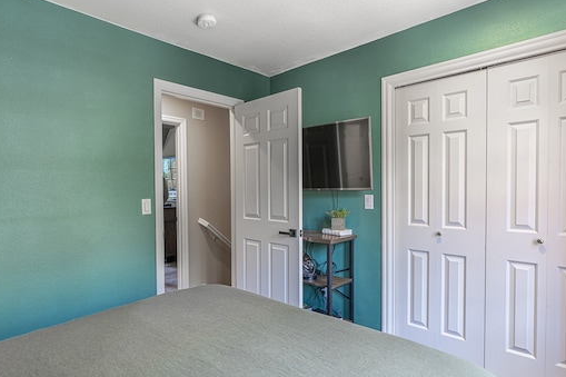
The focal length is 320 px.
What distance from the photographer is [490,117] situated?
6.81ft

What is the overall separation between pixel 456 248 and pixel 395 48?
1.52m

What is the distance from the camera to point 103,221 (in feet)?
6.88

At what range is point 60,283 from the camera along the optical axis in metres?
1.89

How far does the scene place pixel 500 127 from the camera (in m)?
2.04

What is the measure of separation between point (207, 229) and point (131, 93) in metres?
2.00

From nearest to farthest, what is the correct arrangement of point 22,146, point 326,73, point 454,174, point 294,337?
point 294,337 < point 22,146 < point 454,174 < point 326,73

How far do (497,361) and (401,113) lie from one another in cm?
177

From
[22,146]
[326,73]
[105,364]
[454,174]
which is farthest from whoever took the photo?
[326,73]

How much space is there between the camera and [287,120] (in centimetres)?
256

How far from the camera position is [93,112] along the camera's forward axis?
6.80 feet

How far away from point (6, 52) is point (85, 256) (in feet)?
4.12

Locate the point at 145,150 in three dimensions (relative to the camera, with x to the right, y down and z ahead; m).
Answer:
(-1.03, -0.28, 2.33)

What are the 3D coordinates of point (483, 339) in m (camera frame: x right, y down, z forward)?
(1.30, 0.98, 2.10)

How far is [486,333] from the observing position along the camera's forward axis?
209cm

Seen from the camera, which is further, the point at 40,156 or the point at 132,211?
the point at 132,211

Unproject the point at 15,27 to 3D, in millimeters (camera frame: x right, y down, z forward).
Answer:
(-1529, -918, 1779)

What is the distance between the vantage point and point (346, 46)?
2.65 metres

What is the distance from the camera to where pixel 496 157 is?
2.05m

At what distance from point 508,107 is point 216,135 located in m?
2.89

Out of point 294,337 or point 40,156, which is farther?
point 40,156

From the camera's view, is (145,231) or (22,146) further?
(145,231)

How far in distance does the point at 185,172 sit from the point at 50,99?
1.91 meters
